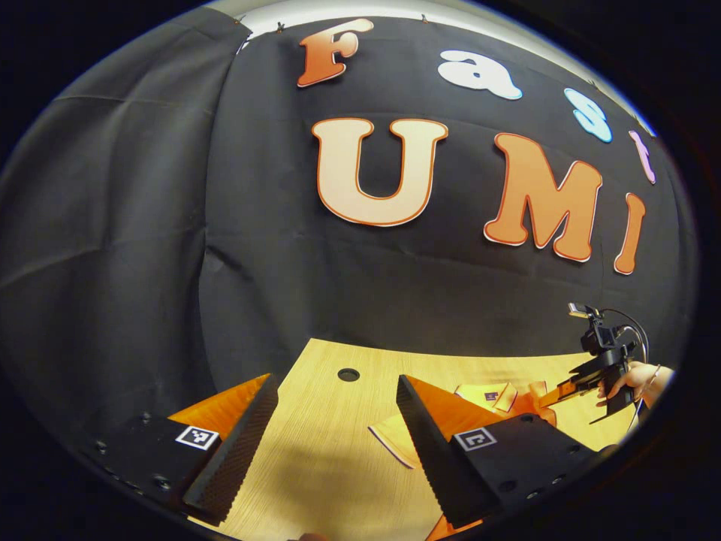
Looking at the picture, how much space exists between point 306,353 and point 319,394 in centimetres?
18.0

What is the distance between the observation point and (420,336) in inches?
25.26

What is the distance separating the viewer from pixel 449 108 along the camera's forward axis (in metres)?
0.431

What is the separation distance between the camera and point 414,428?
102 mm

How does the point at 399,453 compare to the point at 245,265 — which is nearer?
the point at 399,453

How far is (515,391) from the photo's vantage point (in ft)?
1.455

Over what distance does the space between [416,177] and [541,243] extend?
0.357m

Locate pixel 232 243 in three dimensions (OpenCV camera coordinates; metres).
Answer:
(-0.336, -0.085, 0.569)

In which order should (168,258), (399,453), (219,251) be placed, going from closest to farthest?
(399,453) < (168,258) < (219,251)

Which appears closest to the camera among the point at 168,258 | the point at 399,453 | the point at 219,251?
the point at 399,453

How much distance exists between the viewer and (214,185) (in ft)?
1.690

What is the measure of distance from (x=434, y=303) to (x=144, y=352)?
0.756 metres

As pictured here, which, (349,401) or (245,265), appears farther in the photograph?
(245,265)

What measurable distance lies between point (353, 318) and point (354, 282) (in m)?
0.120

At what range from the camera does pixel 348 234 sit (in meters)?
0.608

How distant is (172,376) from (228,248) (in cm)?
44.2

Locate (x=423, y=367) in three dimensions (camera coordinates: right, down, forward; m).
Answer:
(0.180, 0.303, 0.603)

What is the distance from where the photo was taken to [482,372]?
56.3 cm

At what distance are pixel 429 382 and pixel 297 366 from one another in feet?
1.161

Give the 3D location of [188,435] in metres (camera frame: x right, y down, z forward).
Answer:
(-0.065, 0.073, 0.053)

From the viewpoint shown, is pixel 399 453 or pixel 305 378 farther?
pixel 305 378

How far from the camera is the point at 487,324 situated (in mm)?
574

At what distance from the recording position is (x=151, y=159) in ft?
1.112
